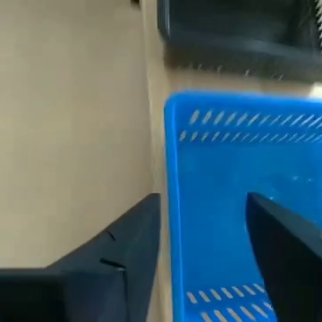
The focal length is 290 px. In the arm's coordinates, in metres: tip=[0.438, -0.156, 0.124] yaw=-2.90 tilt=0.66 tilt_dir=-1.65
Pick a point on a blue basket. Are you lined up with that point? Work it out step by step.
Blue basket: pixel (292, 152)
Where the gripper would land if it went straight down: (159, 226)
Error right in the picture ≈ 0.110 m
Error up in the picture ≈ 0.063 m
Picture right, in the arm's axes = (cos(yaw), sin(yaw)) = (cos(-2.90), sin(-2.90)) = (-0.971, -0.239)
Picture up, in the arm's axes = (-sin(yaw), cos(yaw)) = (0.239, -0.971)
Move = error right * picture right + error up * picture up = 0.110 * (-0.971, -0.239) + 0.063 * (0.239, -0.971) = (-0.092, -0.087) m
Goal = tip + move = (0.438, -0.156) + (-0.092, -0.087) = (0.346, -0.243) m
Distance to move = sqrt((-0.092)^2 + (-0.087)^2) = 0.127 m
Lined up (within 0.02 m)? 0.127 >= 0.02, so no
